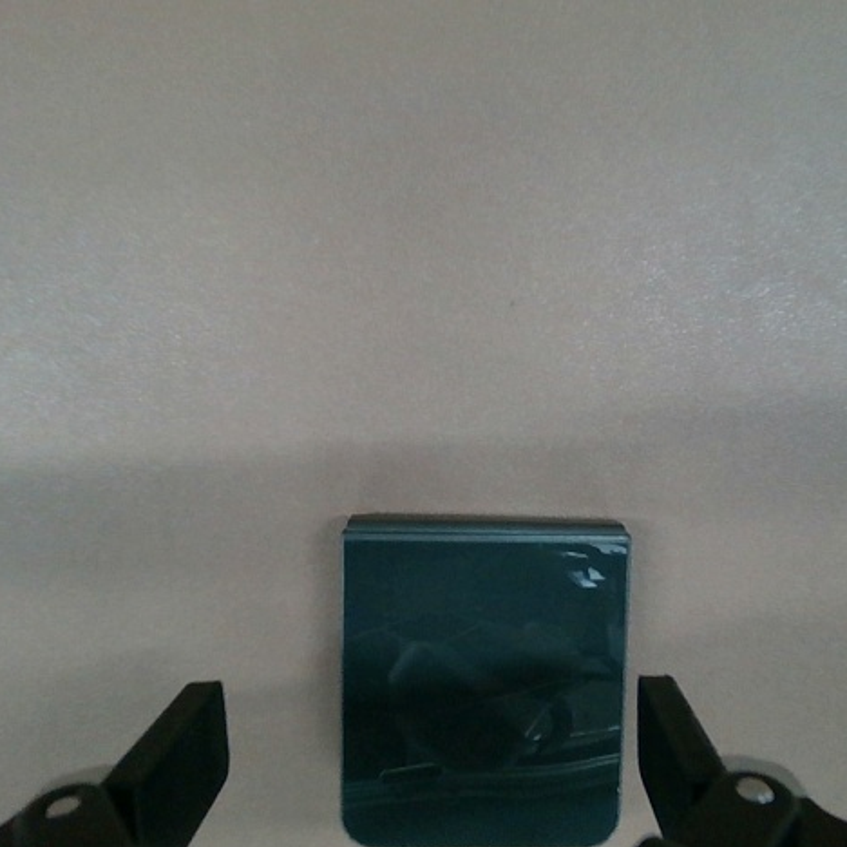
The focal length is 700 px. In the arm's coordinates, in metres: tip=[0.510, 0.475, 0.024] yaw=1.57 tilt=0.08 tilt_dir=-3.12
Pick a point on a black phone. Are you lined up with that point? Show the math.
Black phone: pixel (484, 677)
Where the gripper would land: (433, 684)
Error right in the image: about 0.012 m
Error up in the image: about 0.001 m
Image right, in the arm's axes = (cos(yaw), sin(yaw)) = (cos(1.57), sin(1.57)) = (0.001, 1.000)
Image up, in the arm's axes = (-sin(yaw), cos(yaw)) = (-1.000, 0.001)
Move = error right * image right + error up * image up = 0.012 * (0.001, 1.000) + 0.001 * (-1.000, 0.001) = (-0.001, 0.012) m
Target = tip + move = (0.510, 0.475) + (-0.001, 0.012) = (0.509, 0.487) m
Length of the move = sqrt((-0.001)^2 + 0.012^2) = 0.012 m
Lined up (within 0.02 m)? 0.012 < 0.02, so yes
